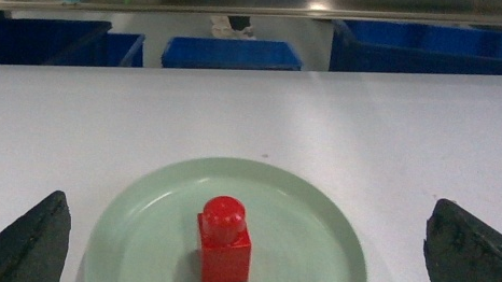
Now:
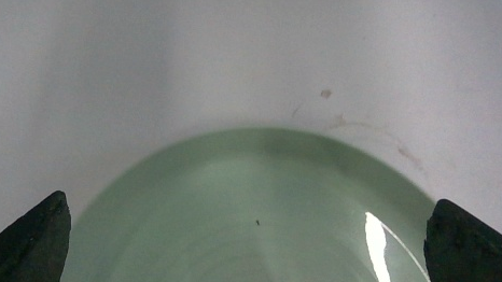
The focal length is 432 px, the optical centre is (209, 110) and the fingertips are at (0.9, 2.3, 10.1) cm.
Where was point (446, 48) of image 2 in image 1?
[333, 139]
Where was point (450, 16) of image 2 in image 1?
[336, 126]
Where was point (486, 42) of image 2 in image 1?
[355, 138]
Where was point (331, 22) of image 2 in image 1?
[268, 124]
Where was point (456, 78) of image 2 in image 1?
[338, 152]
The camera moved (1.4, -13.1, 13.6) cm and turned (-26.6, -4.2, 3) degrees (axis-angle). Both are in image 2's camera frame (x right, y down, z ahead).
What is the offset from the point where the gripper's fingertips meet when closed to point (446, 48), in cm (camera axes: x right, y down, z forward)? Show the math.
Same point in image 1: (333, 139)
Lens distortion: small
With the camera's turn undone = (333, 139) rotated by (26.6, 4.2, -3) degrees = (377, -82)
Parallax in y = -82 - 48 = -130 px
Pixels from centre = -82 - 110 = -192 px
Depth = (focal length * move down - pixels from centre * move ahead) / parallax = (432 * (-13.1) - (-192) * 13.6) / (-130) = (-5659.2 - (-2611.2)) / (-130) = -3048 / (-130) = 23.4 cm
Right of the camera = (x - centre x) * depth / focal length = (446 - 209) * 23.4 / 432 = 12.8 cm
Down from the camera = (y - centre y) * depth / focal length = (48 - 110) * 23.4 / 432 = -3.4 cm
From the fingertips = (right, down, depth) - fingertips = (12.8, -3.4, 23.4) - (0.9, 2.3, 10.1) = (11.9, -5.7, 13.3) cm
Between the fingers? no
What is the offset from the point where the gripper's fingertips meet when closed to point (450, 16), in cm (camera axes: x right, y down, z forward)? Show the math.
Same point in image 1: (336, 126)
Lens distortion: small
With the camera's turn undone = (336, 126) rotated by (26.6, 4.2, -3) degrees = (382, -98)
Parallax in y = -98 - 16 = -114 px
Pixels from centre = -98 - 110 = -208 px
Depth = (focal length * move down - pixels from centre * move ahead) / parallax = (432 * (-13.1) - (-208) * 13.6) / (-114) = (-5659.2 - (-2828.8)) / (-114) = -2830.4 / (-114) = 24.8 cm
Right of the camera ≈ 14.0 cm
Down from the camera ≈ -5.4 cm
From the fingertips = (right, down, depth) - fingertips = (14.0, -5.4, 24.8) - (0.9, 2.3, 10.1) = (13.1, -7.7, 14.7) cm
Between the fingers? no
